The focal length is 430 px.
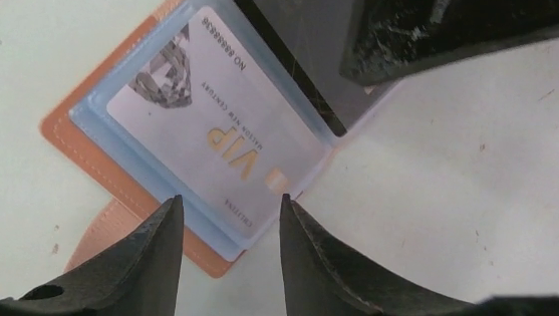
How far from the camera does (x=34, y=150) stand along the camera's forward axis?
0.494ft

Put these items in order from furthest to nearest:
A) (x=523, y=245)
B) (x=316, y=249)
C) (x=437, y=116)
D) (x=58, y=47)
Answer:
(x=523, y=245), (x=437, y=116), (x=58, y=47), (x=316, y=249)

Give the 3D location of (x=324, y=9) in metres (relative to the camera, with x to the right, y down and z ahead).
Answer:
(0.018, -0.061, 0.181)

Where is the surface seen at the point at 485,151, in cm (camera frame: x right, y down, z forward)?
(12.1, -0.4, 26.9)

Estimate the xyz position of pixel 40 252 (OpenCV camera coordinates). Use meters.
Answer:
(-0.093, 0.037, 0.160)

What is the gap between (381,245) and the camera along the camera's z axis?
24.7 centimetres

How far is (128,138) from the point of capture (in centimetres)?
15.5

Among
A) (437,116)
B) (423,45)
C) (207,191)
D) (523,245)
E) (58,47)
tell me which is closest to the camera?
(423,45)

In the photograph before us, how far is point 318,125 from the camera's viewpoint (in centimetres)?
19.5

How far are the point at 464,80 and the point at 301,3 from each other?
0.117m

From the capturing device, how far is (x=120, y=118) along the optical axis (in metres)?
0.152

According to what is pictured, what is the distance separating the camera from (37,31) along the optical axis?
0.142 m

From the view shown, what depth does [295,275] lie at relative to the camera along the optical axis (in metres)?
0.107

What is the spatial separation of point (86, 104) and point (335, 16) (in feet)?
0.350

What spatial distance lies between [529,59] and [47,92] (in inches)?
10.25

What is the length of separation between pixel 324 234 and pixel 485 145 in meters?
0.194

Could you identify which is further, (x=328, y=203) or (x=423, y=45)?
(x=328, y=203)

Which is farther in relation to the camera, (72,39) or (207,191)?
(207,191)

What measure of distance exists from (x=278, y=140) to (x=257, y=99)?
2.1 centimetres

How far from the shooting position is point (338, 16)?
18.5 cm

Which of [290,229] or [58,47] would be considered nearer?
[290,229]

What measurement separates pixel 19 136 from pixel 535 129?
28.9cm

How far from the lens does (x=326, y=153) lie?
0.201m
